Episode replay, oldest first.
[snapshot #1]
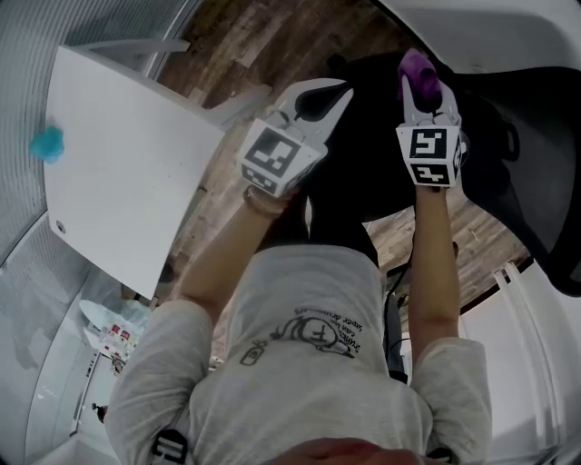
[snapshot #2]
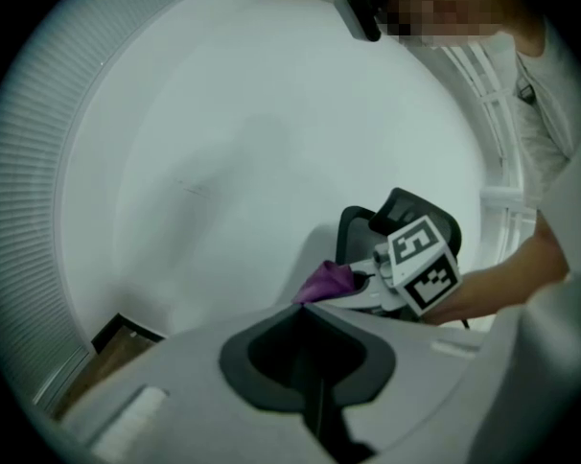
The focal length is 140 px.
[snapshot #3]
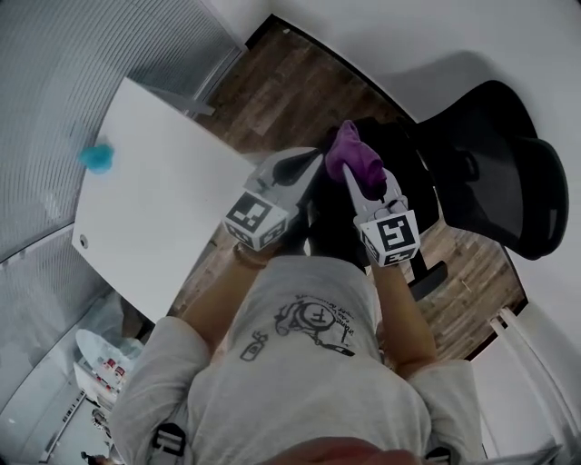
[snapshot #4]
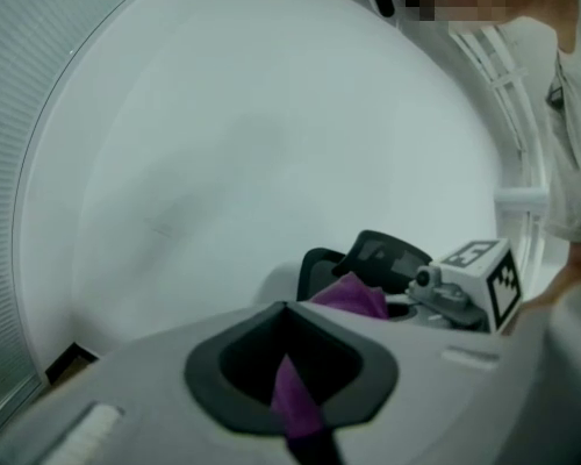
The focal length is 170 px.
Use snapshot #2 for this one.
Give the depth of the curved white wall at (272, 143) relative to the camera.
0.525 m

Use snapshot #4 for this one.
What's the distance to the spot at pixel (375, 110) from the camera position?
0.765 m

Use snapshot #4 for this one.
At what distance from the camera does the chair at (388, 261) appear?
0.583 m

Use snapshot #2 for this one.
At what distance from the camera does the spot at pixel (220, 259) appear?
0.554 m

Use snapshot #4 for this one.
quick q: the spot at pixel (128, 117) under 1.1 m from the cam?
yep

